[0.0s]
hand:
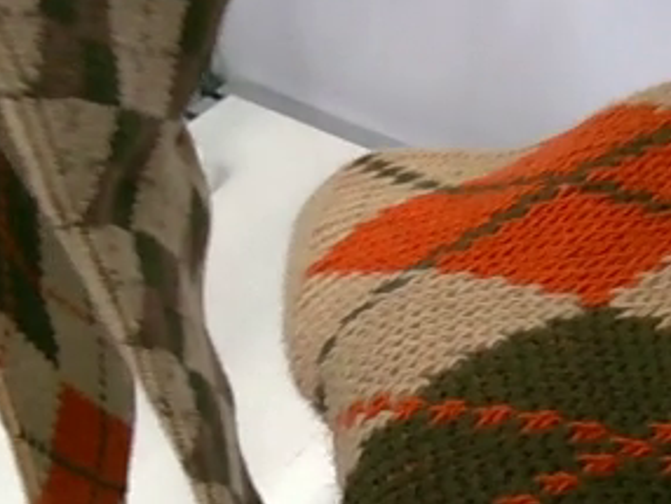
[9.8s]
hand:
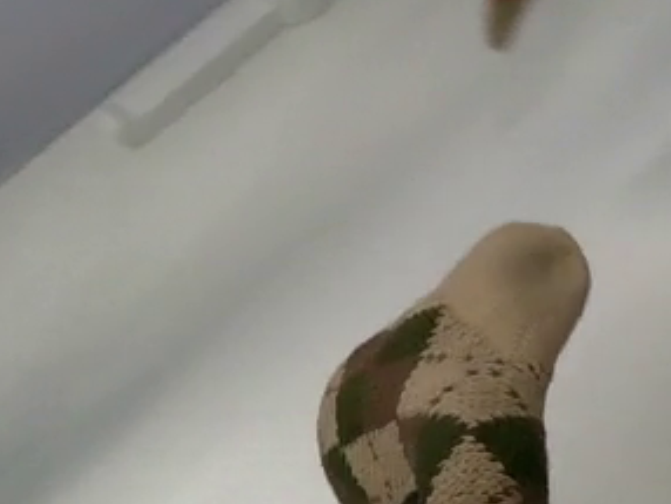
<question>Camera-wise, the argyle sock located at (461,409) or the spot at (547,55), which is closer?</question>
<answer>The argyle sock located at (461,409)</answer>
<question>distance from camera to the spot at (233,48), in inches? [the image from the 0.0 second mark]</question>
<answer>29.5 inches</answer>
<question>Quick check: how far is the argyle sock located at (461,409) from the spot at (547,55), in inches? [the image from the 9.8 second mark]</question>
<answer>21.5 inches</answer>
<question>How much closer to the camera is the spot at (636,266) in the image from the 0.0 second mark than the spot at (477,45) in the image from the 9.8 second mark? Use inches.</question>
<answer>23.2 inches</answer>
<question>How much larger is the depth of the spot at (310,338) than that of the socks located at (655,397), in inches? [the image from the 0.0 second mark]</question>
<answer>0.9 inches</answer>
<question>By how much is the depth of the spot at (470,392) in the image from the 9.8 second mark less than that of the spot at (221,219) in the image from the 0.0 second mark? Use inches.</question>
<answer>18.7 inches</answer>
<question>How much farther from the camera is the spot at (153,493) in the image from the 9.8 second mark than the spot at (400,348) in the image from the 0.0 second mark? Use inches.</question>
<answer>17.7 inches</answer>
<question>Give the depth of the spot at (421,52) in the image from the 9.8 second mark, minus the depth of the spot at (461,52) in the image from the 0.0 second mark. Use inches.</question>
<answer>3.7 inches</answer>
